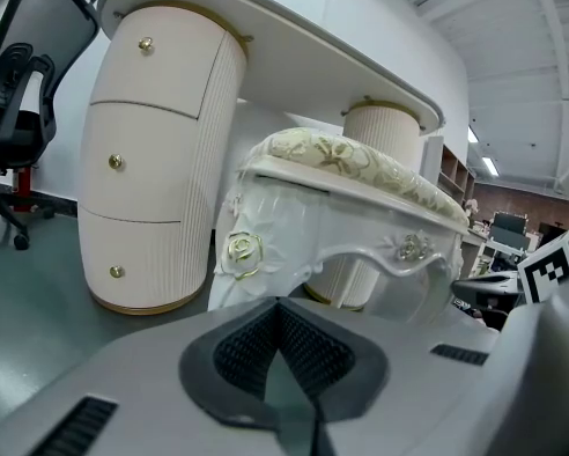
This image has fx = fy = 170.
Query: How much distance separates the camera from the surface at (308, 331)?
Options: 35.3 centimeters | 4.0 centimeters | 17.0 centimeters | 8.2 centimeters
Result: 8.2 centimeters
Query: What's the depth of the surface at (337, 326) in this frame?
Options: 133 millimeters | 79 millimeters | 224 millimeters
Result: 79 millimeters
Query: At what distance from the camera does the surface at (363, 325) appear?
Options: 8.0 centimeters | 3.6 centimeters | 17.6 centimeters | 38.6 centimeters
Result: 8.0 centimeters
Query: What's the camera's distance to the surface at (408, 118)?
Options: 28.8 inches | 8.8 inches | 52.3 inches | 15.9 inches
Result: 15.9 inches
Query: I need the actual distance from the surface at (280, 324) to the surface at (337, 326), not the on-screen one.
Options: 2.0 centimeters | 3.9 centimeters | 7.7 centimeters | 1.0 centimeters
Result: 3.9 centimeters
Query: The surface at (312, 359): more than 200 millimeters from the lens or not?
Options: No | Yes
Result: No
